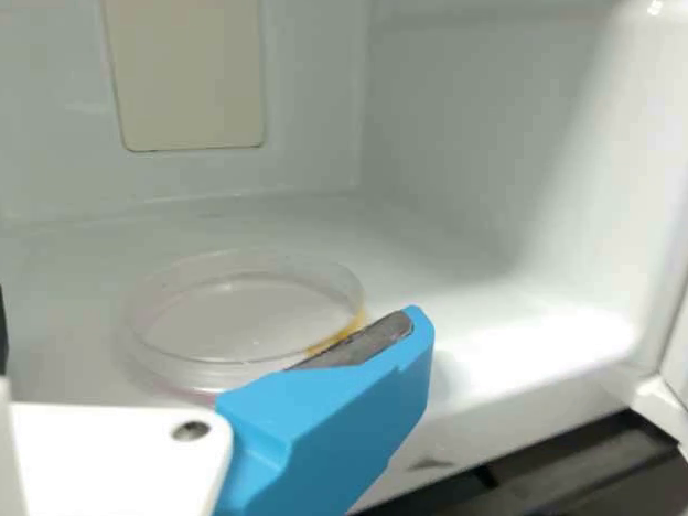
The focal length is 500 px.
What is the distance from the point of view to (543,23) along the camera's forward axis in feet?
0.80

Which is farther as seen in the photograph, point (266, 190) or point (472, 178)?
point (266, 190)

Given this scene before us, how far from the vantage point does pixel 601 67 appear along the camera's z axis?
0.712 feet

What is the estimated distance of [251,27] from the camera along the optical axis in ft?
1.16

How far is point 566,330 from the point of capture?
0.23 meters

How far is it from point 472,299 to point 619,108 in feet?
0.35

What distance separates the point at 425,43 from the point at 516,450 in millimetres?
256

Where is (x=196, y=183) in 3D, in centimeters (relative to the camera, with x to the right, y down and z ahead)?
(-11.1, -5.6, 37.6)

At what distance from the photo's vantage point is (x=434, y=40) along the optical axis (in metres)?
0.32

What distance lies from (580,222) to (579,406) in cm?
8.4

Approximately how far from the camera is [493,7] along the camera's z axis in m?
0.27

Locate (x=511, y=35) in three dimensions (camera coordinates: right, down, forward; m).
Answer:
(0.088, -0.118, 0.263)

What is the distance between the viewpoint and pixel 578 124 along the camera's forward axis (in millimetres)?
231

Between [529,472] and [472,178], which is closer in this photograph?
[529,472]

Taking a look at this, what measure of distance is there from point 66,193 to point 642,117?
0.34 m

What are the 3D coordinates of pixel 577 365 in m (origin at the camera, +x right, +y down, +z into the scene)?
(0.095, 0.044, 0.204)

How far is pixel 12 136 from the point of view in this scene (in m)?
0.32

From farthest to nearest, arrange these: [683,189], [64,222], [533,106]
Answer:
[64,222] → [533,106] → [683,189]

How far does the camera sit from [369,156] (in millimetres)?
409

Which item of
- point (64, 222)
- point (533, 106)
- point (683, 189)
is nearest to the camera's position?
point (683, 189)

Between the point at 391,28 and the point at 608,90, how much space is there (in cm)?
19.1

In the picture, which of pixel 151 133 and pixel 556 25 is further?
pixel 151 133
